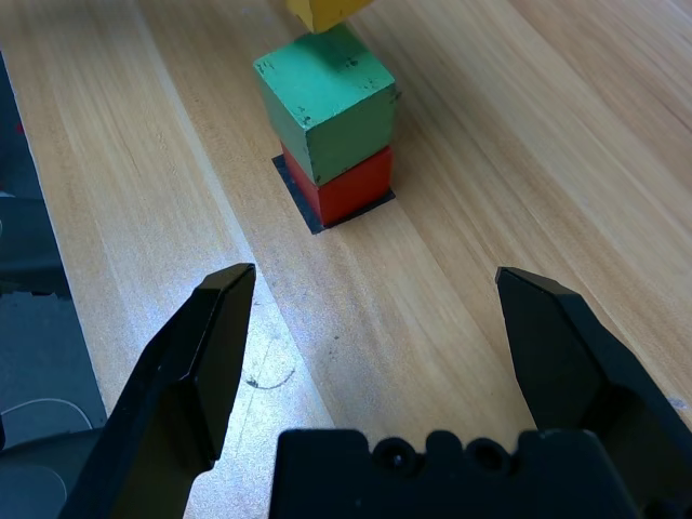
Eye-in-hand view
[request] Where in the image do you see a red block, and how far from the camera (in meters)? Format: JSON
[reply] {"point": [348, 187], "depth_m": 0.203}
[request] Tell me: the spot at [165, 236] or the green block, which is nearer the camera? Format: JSON
[reply] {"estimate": "green block"}
